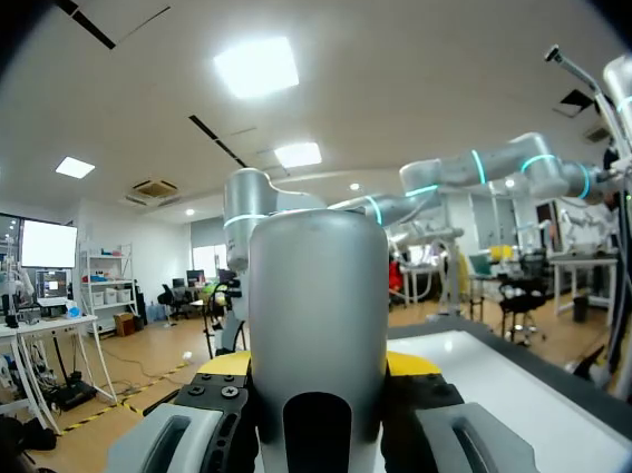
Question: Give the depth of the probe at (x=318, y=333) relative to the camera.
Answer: 7 centimetres.

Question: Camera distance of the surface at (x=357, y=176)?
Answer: 418 centimetres.

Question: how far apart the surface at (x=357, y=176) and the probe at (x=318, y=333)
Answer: 432 centimetres.

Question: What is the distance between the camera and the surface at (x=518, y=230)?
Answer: 371 centimetres.

